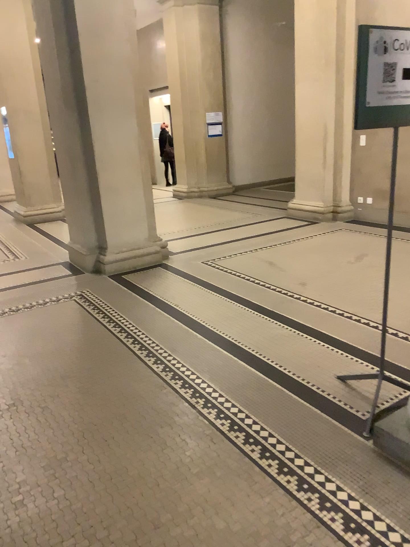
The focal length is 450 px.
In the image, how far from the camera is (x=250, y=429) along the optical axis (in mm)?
2281

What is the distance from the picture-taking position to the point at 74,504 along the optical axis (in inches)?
74.1

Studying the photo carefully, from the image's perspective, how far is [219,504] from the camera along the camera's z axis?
184 cm

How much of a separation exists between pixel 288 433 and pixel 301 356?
79 centimetres

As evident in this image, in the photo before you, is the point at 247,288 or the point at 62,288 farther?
the point at 62,288

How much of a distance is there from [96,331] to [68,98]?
8.77 feet

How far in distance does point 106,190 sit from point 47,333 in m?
1.95

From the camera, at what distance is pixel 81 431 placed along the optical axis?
7.70 feet

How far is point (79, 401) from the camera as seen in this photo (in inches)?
103

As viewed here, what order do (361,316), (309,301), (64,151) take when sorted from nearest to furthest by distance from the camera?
(361,316) < (309,301) < (64,151)

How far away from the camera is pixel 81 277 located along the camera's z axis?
4926 millimetres

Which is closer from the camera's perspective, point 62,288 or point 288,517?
point 288,517

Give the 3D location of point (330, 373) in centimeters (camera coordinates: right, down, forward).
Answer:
(76, 64, 272)

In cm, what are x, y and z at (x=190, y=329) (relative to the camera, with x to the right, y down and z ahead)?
(-11, 47, 350)

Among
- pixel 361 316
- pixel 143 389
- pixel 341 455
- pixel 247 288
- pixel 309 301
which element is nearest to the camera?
pixel 341 455

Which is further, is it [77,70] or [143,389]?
[77,70]

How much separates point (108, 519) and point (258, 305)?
7.63 feet

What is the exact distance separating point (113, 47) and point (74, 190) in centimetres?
153

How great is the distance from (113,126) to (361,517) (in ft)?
13.9

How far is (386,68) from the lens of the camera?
1.96m

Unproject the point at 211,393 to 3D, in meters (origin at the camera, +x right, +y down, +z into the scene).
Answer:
(0.04, 0.73, 2.63)

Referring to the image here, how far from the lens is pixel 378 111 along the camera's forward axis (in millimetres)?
2023

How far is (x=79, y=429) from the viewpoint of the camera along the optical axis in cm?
237
